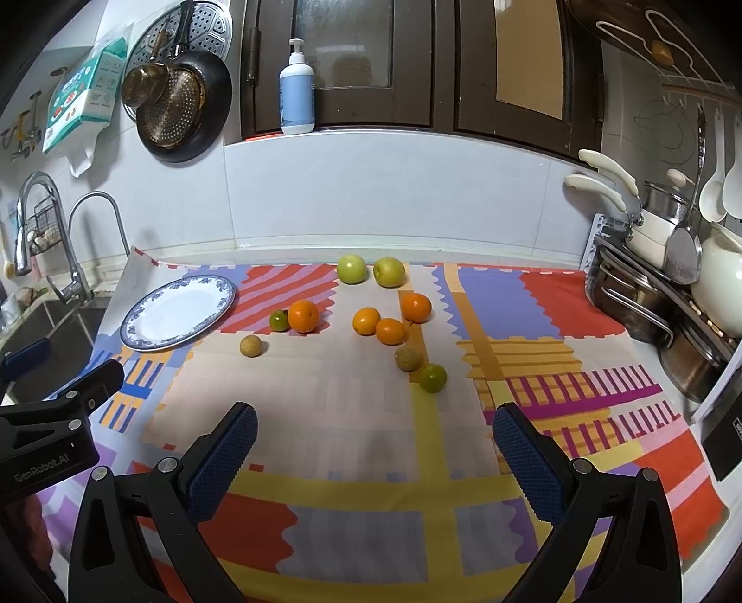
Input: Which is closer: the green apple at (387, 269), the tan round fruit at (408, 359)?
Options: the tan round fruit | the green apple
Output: the tan round fruit
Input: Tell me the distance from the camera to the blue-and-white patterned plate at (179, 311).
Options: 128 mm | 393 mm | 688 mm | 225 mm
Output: 393 mm
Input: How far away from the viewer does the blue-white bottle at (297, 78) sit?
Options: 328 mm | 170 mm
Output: 328 mm
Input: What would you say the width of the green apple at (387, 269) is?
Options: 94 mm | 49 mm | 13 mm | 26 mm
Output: 49 mm
